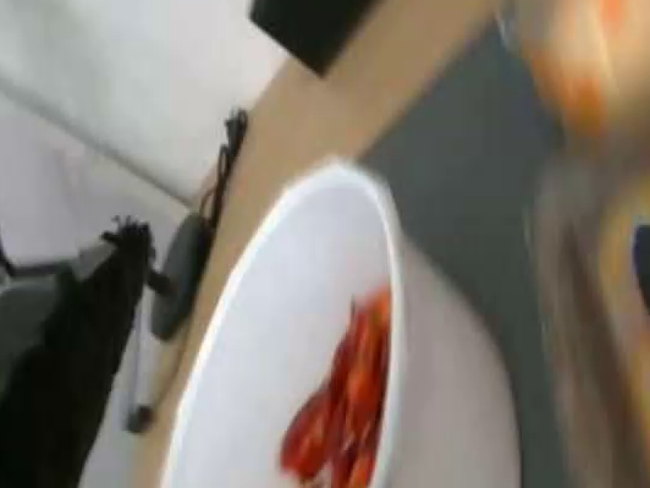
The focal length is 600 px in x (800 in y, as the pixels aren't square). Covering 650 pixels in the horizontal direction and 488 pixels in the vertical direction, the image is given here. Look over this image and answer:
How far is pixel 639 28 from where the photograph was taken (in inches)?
9.01

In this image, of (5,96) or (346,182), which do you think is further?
(5,96)

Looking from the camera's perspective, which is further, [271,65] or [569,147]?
[271,65]

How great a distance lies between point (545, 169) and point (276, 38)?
387 mm

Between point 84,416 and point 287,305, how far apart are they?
0.882ft

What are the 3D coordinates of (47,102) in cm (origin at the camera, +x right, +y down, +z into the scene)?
(-41.4, -15.9, 90.0)

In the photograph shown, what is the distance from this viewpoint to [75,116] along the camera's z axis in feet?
2.992

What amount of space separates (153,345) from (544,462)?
0.659 m

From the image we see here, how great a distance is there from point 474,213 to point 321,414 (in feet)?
0.418

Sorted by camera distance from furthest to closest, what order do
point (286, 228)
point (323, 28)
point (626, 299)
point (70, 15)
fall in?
point (70, 15)
point (323, 28)
point (286, 228)
point (626, 299)

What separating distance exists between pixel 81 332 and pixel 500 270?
0.829ft

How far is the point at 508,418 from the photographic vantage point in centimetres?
26.1

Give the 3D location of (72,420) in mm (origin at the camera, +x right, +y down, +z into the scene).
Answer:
(-42, 22, 101)

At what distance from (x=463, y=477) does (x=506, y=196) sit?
0.152m

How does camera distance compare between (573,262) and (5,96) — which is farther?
(5,96)

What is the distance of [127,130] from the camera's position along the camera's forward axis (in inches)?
36.15

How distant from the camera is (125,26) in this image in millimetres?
798

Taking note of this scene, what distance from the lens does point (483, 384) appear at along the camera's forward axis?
0.249m

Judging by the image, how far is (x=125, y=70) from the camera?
845mm

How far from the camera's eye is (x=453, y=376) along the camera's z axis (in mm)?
228

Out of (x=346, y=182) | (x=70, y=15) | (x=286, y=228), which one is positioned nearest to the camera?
(x=346, y=182)

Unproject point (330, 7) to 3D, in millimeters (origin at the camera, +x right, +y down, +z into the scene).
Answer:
(5, -182, 611)

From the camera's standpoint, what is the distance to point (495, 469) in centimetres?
23.9
